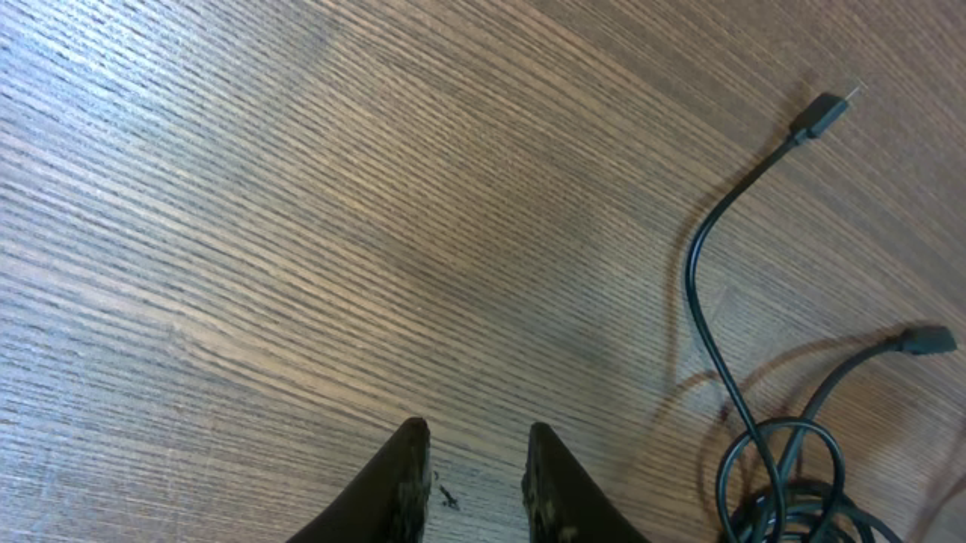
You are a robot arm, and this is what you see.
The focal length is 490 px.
Left of the end effector or right of it, where's the small plug at pixel (924, 340)?

Right

How far forward is the small plug at pixel (924, 340), measured from the fingertips along where the gripper points in millimeters?

About 118 mm

